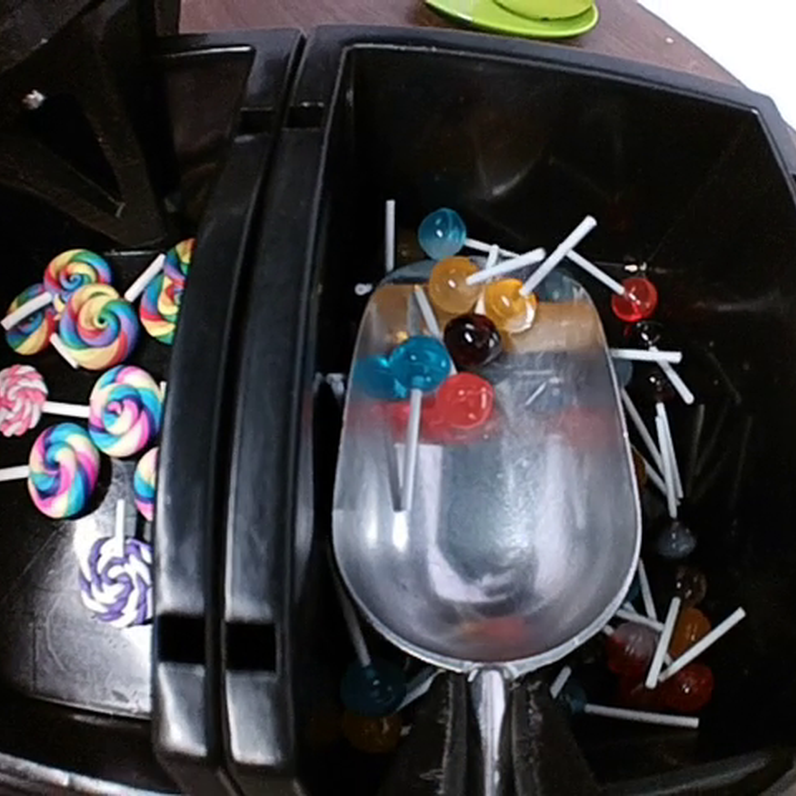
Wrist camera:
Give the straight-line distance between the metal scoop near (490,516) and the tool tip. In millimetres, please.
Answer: 36 millimetres
